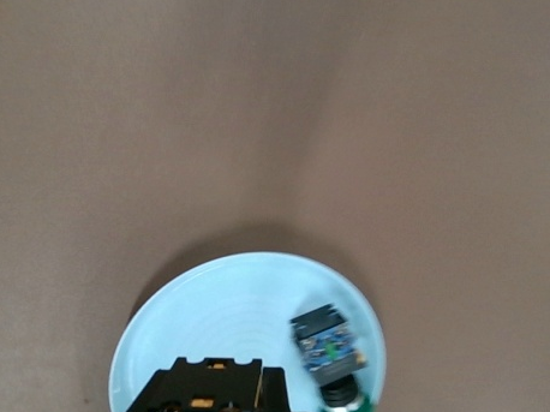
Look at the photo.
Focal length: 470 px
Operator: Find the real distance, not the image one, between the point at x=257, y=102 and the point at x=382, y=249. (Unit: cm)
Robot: 13.2 cm
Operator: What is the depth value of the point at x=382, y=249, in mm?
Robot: 324 mm
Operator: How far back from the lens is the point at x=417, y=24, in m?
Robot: 0.295 m
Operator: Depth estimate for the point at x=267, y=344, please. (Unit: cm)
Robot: 31.8 cm
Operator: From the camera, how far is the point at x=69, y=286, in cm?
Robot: 28.0 cm
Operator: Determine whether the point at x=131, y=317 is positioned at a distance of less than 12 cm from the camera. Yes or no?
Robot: No
